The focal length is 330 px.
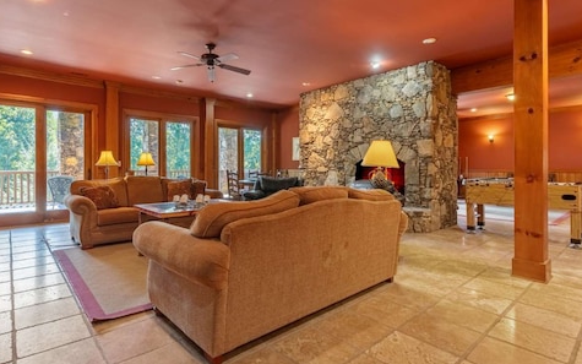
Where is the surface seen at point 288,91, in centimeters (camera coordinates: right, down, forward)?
(-8, -198, 716)

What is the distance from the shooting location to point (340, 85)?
6.60 meters

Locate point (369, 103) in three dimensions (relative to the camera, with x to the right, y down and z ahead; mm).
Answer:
(1389, -1433, 6131)

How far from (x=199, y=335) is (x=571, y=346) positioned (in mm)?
2079

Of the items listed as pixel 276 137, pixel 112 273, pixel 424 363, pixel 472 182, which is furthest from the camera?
pixel 276 137

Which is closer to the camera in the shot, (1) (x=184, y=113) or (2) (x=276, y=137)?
(1) (x=184, y=113)

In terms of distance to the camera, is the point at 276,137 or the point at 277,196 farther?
the point at 276,137

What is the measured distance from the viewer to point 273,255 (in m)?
1.88

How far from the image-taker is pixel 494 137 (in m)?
10.0

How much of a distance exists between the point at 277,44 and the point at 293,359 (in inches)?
148

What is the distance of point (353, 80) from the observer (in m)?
6.32

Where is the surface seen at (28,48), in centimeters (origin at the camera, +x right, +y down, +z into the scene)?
(-368, -188, 426)

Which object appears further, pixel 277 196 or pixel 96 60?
pixel 96 60

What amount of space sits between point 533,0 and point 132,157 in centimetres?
669

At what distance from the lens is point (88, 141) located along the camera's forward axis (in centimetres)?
606

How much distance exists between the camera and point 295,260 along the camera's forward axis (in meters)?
2.02

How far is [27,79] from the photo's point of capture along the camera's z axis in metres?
5.23

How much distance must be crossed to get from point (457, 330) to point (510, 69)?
14.3 ft

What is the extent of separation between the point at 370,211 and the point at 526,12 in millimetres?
2357

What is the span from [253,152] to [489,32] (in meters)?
6.00

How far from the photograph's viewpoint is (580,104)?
28.5 ft

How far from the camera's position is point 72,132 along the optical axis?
593 cm

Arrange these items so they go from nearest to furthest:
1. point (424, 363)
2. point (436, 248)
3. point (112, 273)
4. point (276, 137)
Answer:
point (424, 363) < point (112, 273) < point (436, 248) < point (276, 137)
